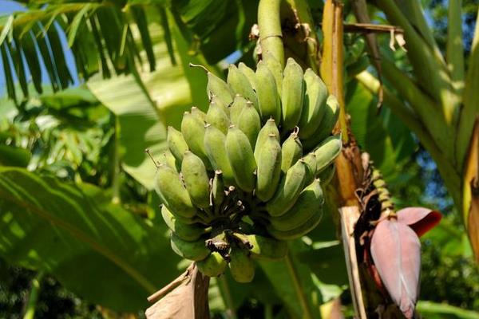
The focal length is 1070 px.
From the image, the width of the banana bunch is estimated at one foot.
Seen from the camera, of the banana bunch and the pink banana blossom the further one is the pink banana blossom.
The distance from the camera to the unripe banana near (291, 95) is six feet.
